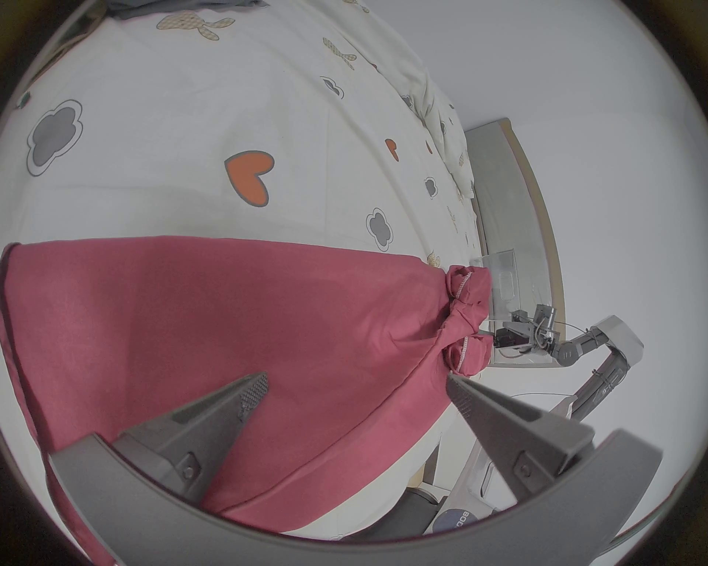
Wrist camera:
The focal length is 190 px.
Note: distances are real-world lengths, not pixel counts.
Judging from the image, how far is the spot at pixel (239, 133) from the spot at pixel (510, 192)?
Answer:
A string stretched from the spot at pixel (239, 133) to the spot at pixel (510, 192) would measure 125 cm.
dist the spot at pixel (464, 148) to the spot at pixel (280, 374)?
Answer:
The spot at pixel (280, 374) lies at a distance from the spot at pixel (464, 148) of about 99 cm.
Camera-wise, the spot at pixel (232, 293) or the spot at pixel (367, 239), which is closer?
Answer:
Comparing the spot at pixel (232, 293) and the spot at pixel (367, 239), the smaller distance from the camera belongs to the spot at pixel (232, 293).
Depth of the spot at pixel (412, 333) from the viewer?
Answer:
The camera is separated from the spot at pixel (412, 333) by 20 cm.
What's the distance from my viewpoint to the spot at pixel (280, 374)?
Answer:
The distance between the camera and the spot at pixel (280, 374) comes out to 9 cm.
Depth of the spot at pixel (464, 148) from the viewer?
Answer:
Relative to the camera, the spot at pixel (464, 148) sits at a depth of 65 cm.
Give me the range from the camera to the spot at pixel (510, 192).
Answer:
The depth at the spot at pixel (510, 192) is 81 cm.
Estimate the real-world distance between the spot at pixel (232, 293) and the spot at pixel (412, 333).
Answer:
Taking depth into account, the spot at pixel (232, 293) and the spot at pixel (412, 333) are 18 cm apart.
